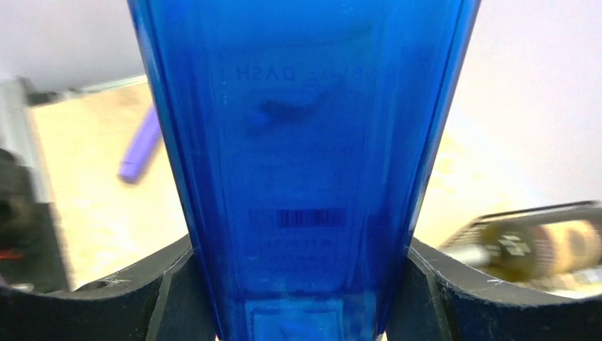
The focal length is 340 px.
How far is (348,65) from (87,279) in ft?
1.634

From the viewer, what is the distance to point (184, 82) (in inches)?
2.46

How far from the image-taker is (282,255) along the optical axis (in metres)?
0.087

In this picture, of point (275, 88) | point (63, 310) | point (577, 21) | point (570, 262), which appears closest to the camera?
point (63, 310)

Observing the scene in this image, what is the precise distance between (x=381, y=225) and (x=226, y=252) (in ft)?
0.130

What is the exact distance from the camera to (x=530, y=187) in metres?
0.632

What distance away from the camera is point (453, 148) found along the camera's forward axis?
0.687 metres

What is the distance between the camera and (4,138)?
0.526 metres

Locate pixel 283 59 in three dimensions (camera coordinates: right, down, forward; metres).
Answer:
(-0.003, -0.020, 0.061)

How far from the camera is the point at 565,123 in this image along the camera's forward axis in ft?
1.812

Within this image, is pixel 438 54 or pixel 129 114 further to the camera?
pixel 129 114

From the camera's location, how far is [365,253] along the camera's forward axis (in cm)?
8.7

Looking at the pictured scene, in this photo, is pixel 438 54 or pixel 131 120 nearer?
pixel 438 54

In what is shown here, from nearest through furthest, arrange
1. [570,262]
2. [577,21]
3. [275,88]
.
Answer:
[275,88]
[570,262]
[577,21]

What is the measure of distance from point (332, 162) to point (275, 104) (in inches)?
0.68

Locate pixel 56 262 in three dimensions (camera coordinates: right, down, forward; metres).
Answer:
(-0.312, 0.117, 0.429)

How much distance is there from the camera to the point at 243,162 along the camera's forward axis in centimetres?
7.2

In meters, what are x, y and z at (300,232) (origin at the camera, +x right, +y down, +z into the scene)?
(0.000, 0.015, 0.083)

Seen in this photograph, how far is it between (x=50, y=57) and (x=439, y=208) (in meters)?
0.723

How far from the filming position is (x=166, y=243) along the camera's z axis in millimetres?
482

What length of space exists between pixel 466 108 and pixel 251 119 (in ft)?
2.402

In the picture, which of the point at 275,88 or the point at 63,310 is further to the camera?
the point at 275,88

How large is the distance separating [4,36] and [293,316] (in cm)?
67.4
